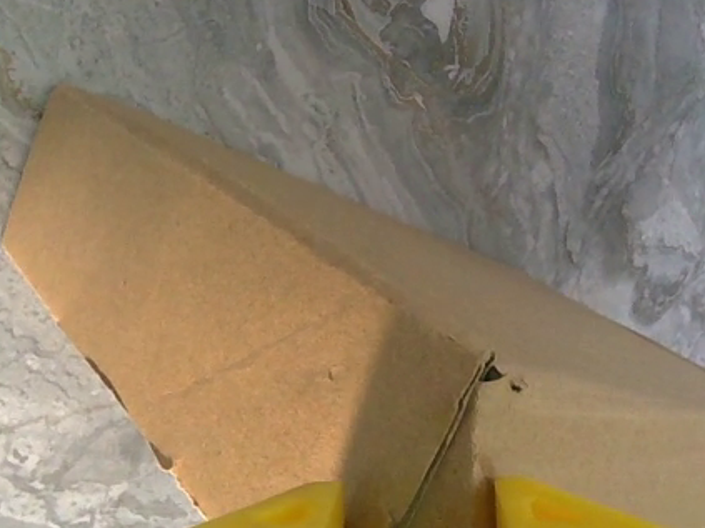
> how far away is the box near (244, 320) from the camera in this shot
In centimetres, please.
12.2 centimetres or so.
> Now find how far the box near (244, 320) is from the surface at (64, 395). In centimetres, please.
Straight line: 13.7 centimetres.
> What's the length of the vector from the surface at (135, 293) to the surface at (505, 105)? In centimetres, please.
I get 23.4 centimetres.
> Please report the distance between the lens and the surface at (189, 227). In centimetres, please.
Estimated at 13.9 centimetres.
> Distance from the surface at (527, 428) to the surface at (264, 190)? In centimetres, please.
Somewhere around 7.7 centimetres.
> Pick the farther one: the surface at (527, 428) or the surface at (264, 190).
The surface at (264, 190) is deeper.
